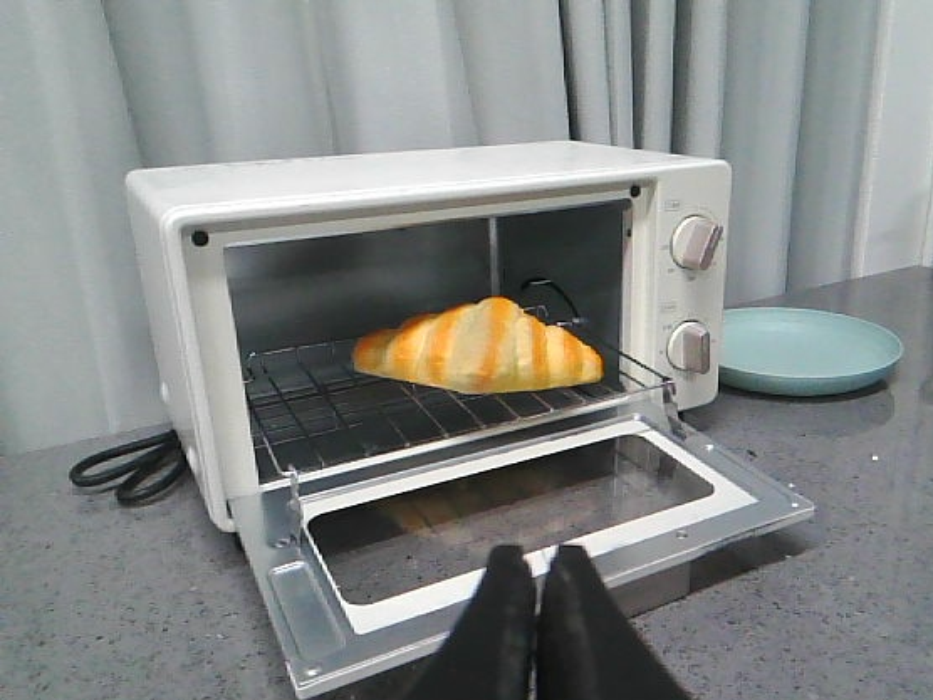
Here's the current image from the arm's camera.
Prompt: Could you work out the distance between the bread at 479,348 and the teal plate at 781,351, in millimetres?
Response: 400 millimetres

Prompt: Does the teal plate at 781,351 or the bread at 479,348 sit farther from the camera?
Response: the teal plate

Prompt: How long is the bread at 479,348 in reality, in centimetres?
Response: 14.5 centimetres

